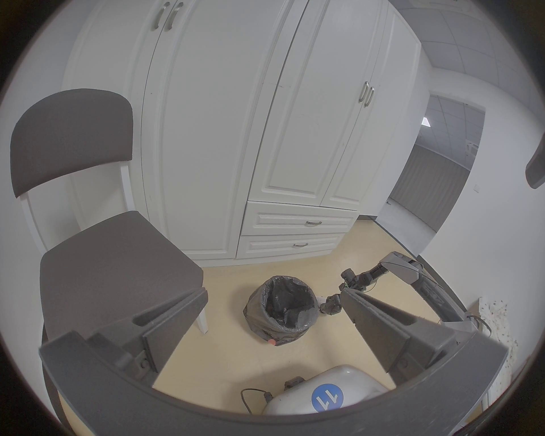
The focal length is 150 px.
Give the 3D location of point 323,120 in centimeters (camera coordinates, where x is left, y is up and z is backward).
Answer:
(-20.2, 38.8, -49.8)

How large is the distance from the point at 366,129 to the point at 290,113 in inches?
16.84

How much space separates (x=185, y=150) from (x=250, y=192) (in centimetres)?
28.6

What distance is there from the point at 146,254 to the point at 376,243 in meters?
2.113

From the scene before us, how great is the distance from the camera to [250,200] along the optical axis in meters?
0.608

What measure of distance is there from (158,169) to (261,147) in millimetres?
367

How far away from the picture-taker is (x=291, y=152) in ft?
1.778

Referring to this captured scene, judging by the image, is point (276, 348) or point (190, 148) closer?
point (190, 148)

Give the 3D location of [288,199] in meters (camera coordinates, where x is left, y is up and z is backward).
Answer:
(-0.076, 0.089, -0.675)

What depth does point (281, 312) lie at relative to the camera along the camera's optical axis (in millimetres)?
580

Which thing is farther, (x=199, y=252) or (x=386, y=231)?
(x=386, y=231)

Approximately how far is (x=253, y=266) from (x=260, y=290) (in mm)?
374

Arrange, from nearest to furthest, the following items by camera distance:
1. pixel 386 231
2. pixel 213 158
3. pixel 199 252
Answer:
pixel 213 158 → pixel 199 252 → pixel 386 231

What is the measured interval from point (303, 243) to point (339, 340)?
60.7cm

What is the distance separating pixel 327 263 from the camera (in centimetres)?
108.5

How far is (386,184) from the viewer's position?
6.089 feet

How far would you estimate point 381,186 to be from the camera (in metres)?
1.830

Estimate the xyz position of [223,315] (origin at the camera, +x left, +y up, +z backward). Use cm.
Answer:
(22.3, -44.5, -58.6)

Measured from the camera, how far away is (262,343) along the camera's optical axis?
1.723 ft

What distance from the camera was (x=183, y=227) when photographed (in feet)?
1.860

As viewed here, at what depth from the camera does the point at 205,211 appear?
1.859 feet

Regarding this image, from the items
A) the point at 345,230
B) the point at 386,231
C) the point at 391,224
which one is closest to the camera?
the point at 345,230
